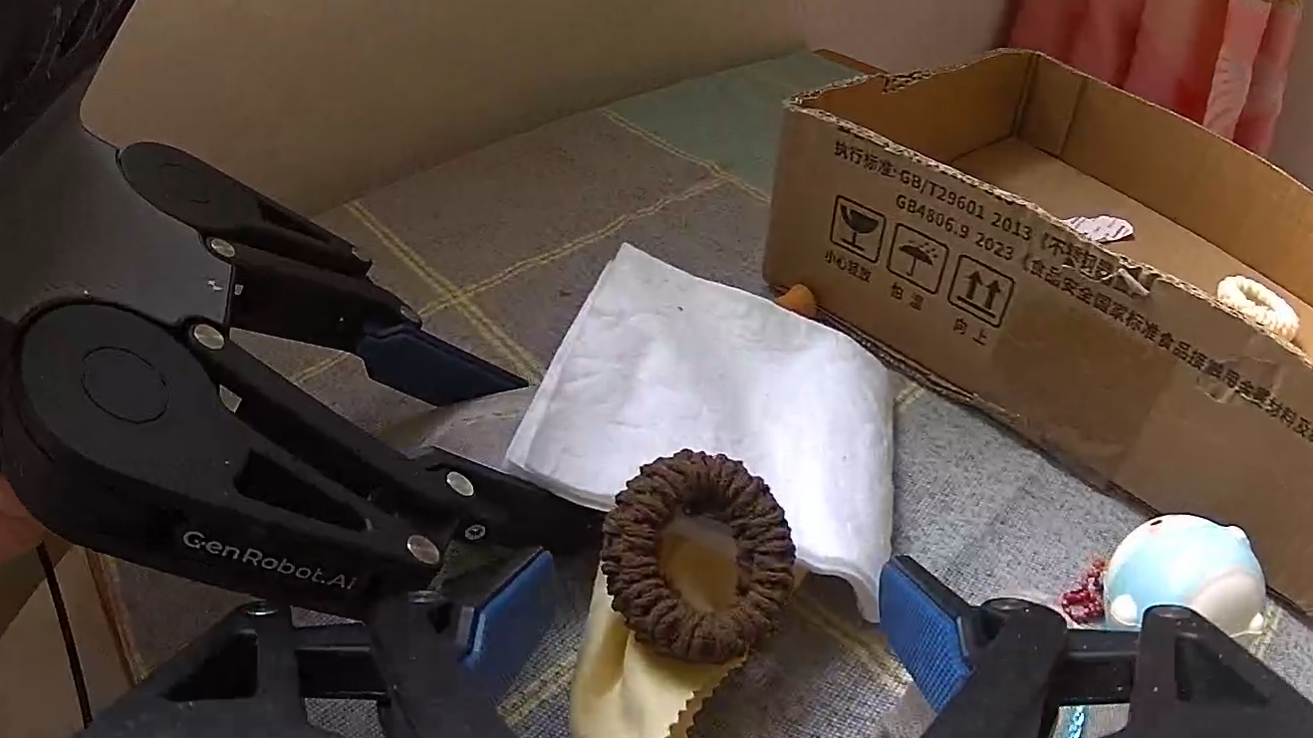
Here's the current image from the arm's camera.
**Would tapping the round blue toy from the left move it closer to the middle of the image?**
no

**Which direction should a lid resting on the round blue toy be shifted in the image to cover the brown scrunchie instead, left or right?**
left

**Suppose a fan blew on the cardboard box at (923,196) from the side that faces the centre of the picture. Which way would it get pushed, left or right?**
right

